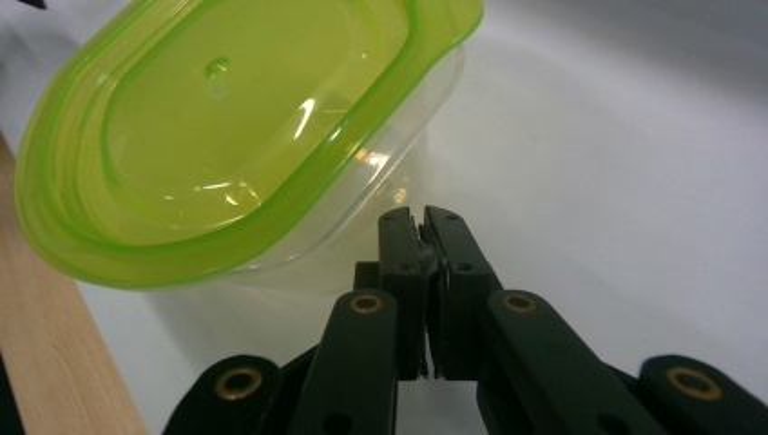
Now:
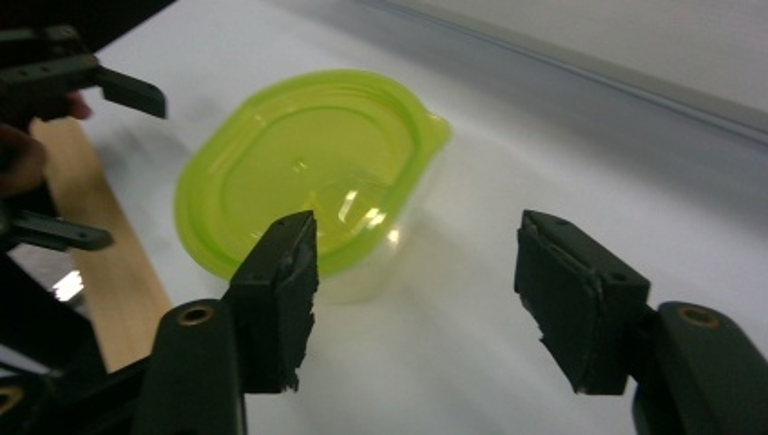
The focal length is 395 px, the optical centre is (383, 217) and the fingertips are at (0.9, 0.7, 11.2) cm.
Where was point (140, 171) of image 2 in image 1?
[23, 82]
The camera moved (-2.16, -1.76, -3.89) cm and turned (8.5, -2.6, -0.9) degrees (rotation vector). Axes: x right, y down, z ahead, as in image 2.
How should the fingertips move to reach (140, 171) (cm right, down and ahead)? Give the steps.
Match in image 1: (23, 82)
Lens distortion: small
With the camera's turn undone = (23, 82) rotated by (-8.5, 2.6, 0.9) degrees = (69, 144)
Parallax in x = 69 - 140 = -71 px
Pixels from centre = 69 - 383 = -314 px
Depth = (focal length * move right - pixels from centre * move ahead) / parallax = (395 * (-2.16) - (-314) * (-3.89)) / (-71) = (-853.2 - 1221.46) / (-71) = -2074.66 / (-71) = 29.2 cm
Right of the camera = (x - centre x) * depth / focal length = (140 - 383) * 29.2 / 395 = -18.0 cm
Down from the camera = (y - centre y) * depth / focal length = (171 - 217) * 29.2 / 395 = -3.4 cm
From the fingertips = (right, down, depth) - fingertips = (-18.0, -3.4, 29.2) - (0.9, 0.7, 11.2) = (-18.9, -4.1, 18.0) cm
Between the fingers? no
